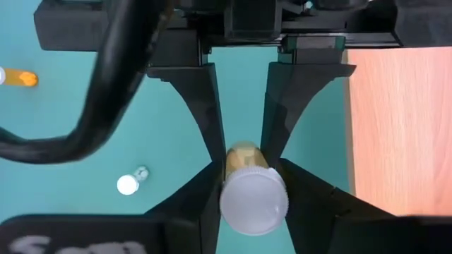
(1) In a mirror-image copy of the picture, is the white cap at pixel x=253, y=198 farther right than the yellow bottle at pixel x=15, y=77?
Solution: no
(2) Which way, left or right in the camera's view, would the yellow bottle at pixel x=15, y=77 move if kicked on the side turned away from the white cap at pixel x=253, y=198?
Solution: right
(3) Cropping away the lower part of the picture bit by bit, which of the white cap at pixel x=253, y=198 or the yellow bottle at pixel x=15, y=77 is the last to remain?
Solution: the yellow bottle
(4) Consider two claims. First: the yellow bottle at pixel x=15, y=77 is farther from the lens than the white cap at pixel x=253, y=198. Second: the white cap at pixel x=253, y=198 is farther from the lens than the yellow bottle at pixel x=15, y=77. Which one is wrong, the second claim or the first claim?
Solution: the second claim
